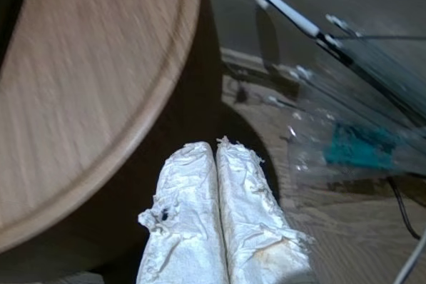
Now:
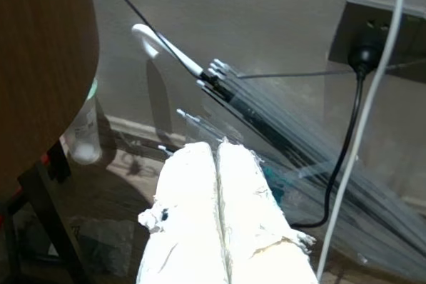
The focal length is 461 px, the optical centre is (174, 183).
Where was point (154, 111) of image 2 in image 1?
[262, 45]
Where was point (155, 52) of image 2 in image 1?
[265, 4]
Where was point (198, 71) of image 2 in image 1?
[312, 31]
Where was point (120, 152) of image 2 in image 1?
[227, 78]
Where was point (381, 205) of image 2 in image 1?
out of view
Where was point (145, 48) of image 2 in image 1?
out of view
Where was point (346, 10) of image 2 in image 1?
out of view
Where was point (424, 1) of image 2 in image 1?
out of view
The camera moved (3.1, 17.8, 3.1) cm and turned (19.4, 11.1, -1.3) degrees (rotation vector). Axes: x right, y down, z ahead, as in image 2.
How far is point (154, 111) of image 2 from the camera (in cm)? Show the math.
Match in image 1: (262, 45)
Lens distortion: small
Corrected for the turn = (262, 45) rotated by (-19.4, -11.1, 1.3) degrees = (170, 207)
Disparity in y = 207 - 111 = 96 px
Pixels from centre = 207 - 183 = 24 px
Depth = (focal length * move down - pixels from centre * move ahead) / disparity = (461 * 17.8 - 24 * 3.1) / 96 = (8205.8 - 74.4) / 96 = 8131.4 / 96 = 84.7 cm
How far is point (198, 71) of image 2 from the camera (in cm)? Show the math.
Match in image 1: (312, 31)
Lens distortion: small
Corrected for the turn = (312, 31) rotated by (-19.4, -11.1, 1.3) degrees = (215, 197)
Disparity in y = 197 - 71 = 126 px
Pixels from centre = 197 - 183 = 14 px
Depth = (focal length * move down - pixels from centre * move ahead) / disparity = (461 * 17.8 - 14 * 3.1) / 126 = (8205.8 - 43.4) / 126 = 8162.4 / 126 = 64.8 cm
